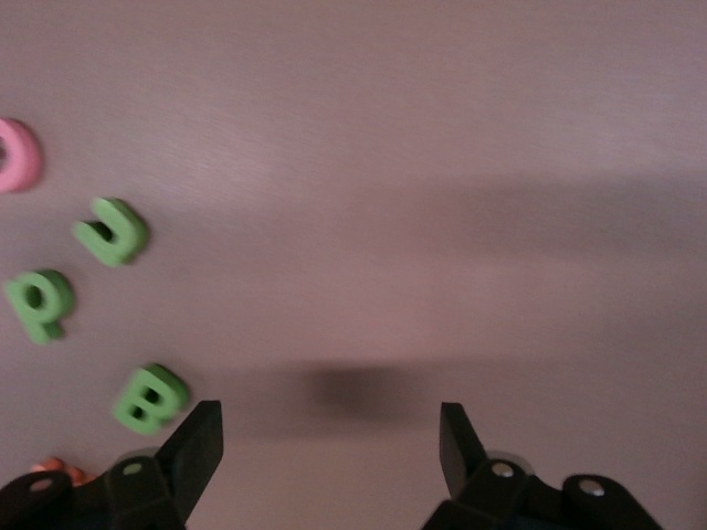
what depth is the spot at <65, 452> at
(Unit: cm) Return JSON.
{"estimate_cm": 21.9}

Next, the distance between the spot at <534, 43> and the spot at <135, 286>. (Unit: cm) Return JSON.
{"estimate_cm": 19.8}

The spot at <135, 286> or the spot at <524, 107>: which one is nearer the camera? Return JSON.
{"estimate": "spot at <524, 107>"}

